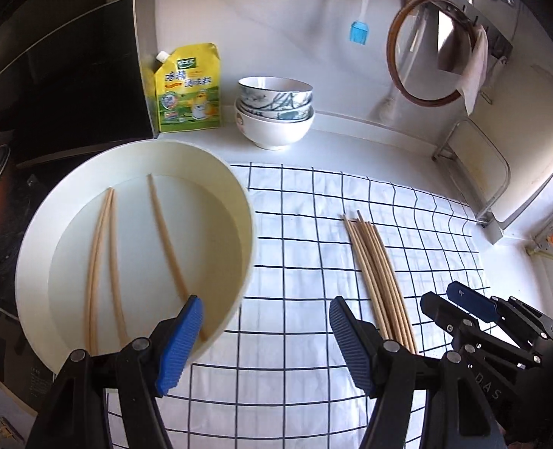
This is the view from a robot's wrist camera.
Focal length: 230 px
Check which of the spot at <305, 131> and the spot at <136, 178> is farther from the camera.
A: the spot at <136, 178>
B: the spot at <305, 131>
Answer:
B
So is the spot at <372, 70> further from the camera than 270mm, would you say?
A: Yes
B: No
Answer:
A
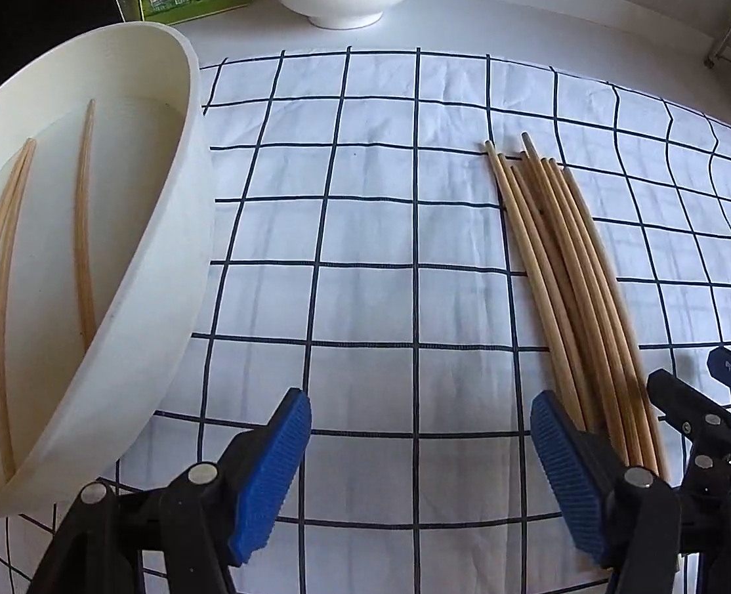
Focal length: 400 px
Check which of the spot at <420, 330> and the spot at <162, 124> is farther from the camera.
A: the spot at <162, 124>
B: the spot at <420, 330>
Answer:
A
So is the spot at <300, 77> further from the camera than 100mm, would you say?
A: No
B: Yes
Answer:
B
